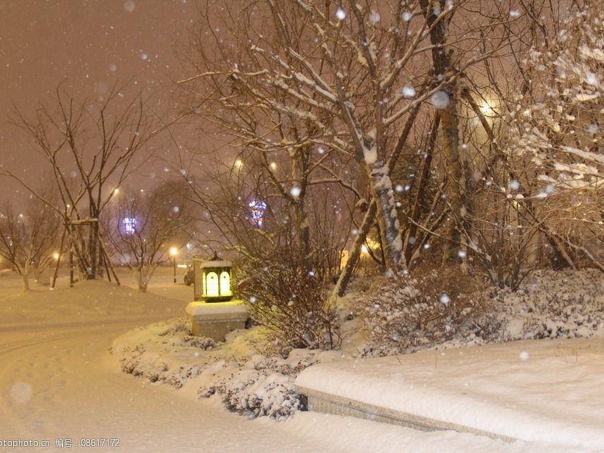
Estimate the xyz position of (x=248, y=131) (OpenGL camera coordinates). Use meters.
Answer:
(-1.26, 2.25, -14.50)

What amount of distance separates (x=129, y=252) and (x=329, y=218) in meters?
19.9

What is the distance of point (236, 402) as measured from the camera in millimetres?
7576

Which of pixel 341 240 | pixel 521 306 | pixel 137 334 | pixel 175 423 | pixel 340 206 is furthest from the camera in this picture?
pixel 340 206

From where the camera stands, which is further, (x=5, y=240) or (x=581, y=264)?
(x=5, y=240)

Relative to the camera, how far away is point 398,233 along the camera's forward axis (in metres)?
11.1

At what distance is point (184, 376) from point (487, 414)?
536cm

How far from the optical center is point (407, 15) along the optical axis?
1155 centimetres

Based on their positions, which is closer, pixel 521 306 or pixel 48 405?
pixel 48 405

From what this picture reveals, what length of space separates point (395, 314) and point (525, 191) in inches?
123

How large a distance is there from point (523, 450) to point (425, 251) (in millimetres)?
13630

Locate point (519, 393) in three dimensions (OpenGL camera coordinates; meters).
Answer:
(1.99, -1.52, -5.64)

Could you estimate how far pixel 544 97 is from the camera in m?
8.08

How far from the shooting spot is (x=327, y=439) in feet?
20.2

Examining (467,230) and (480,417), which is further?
(467,230)

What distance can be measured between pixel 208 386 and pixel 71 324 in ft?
40.1

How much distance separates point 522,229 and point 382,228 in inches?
105

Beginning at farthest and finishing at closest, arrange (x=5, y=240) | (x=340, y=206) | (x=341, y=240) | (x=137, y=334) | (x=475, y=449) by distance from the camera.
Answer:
(x=5, y=240), (x=340, y=206), (x=341, y=240), (x=137, y=334), (x=475, y=449)

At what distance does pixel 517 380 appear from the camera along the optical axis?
20.0 feet

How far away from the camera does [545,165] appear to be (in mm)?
7699

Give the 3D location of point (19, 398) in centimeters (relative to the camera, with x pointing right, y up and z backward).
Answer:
(-396, -242, -856)

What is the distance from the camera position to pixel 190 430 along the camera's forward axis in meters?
6.82

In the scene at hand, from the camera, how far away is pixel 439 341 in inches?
347
